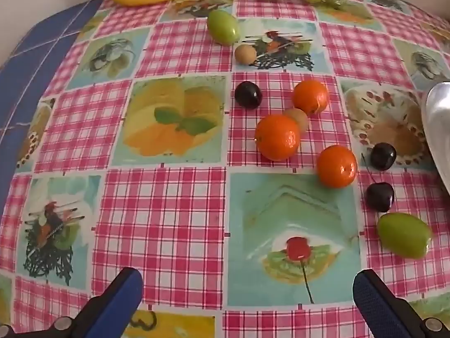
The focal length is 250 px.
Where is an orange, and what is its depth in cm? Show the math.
Location: (277, 132)
Opposite edges: (277, 114), (277, 160)
Apparent size = 160 - 114 = 46 px
Real size ≈ 3.8 cm
Distance from the camera = focal length * real size / apparent size = 250 * 3.8 / 46 = 20.7 cm
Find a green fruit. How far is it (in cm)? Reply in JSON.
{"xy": [405, 235], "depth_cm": 17.5}
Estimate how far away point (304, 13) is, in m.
0.307
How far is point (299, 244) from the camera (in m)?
0.200
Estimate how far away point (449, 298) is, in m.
0.175
